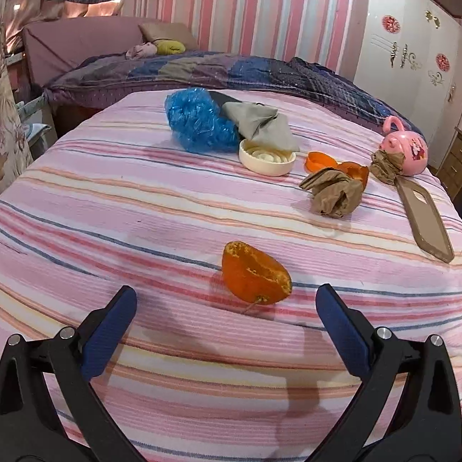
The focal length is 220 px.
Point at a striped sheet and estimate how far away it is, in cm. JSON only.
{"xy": [118, 220], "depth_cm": 15.3}
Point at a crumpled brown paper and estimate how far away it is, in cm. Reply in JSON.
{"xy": [332, 194], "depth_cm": 16.4}
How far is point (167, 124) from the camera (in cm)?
27.3
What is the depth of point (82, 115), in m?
0.894
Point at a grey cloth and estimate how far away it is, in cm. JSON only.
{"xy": [264, 124], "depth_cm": 23.3}
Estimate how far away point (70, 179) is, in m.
0.181
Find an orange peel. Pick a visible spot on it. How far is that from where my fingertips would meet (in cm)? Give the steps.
Where the fingertips would meet: pixel (224, 283), depth ≈ 13.1 cm
Orange peel: pixel (255, 275), depth ≈ 10.9 cm
Forward = object depth − fingertip depth = 10.9 − 13.1 = -2.2 cm
Right of the fingertips ≈ 1.6 cm
Down from the fingertips ≈ -1.0 cm
Total distance = √(forward² + right² + down²) = √((-2.2)² + 1.6² + (-1.0)²) = 2.9 cm
